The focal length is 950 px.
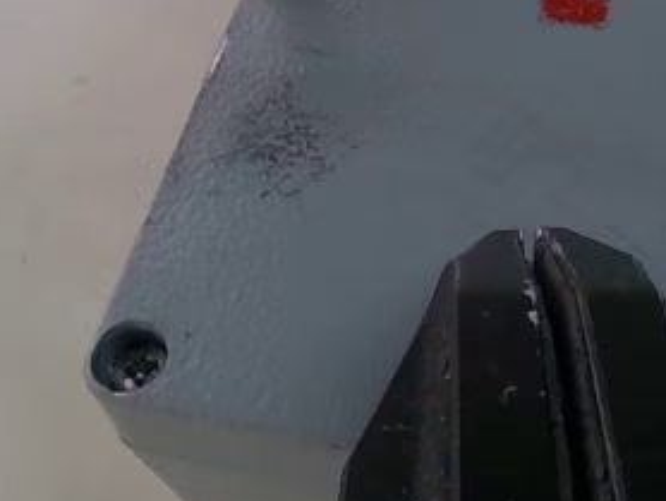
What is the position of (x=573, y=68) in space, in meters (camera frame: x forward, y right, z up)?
(0.114, 0.030, 0.023)

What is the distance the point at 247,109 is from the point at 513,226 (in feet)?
0.114

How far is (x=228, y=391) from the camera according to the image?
0.098 meters

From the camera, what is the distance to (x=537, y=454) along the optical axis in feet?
0.207

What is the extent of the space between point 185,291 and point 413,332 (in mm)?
25

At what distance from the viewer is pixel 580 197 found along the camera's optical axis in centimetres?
10.6

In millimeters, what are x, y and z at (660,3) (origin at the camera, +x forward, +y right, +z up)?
(117, 43, 32)

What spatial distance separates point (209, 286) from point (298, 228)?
0.011 metres

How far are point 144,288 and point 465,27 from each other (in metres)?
0.051

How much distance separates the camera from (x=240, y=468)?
110 mm

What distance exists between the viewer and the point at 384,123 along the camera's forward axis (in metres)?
0.111

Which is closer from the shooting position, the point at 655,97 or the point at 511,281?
the point at 511,281

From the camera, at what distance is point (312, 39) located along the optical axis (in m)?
0.118

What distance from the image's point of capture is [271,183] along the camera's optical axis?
109 millimetres

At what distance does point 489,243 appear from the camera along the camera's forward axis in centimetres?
9.1

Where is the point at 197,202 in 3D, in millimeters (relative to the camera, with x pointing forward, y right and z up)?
(108, -15, 6)

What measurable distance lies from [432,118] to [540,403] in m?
0.052

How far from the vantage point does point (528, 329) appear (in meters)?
0.076

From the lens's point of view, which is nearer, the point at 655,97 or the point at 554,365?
the point at 554,365

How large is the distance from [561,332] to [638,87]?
4.5 centimetres
